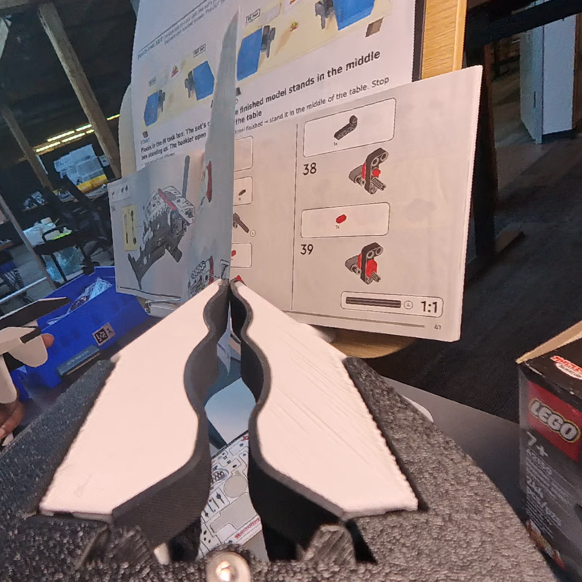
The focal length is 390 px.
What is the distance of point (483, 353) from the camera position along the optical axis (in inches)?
57.38

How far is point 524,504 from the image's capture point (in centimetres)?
25.8

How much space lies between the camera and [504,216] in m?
2.401

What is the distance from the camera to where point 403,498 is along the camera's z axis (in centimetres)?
6.6

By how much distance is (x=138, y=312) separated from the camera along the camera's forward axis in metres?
0.764

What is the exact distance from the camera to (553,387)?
0.201 m

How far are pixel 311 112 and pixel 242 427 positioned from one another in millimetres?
317

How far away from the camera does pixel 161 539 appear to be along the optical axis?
64 mm

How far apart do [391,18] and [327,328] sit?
0.166m

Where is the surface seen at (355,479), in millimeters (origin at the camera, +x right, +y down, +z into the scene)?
(10, 33, 68)

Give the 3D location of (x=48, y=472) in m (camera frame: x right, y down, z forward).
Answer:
(-0.043, 0.032, 0.060)

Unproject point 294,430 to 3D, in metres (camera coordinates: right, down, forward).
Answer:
(0.000, 0.028, 0.076)

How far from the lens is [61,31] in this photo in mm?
4836

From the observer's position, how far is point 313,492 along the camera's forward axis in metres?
0.065
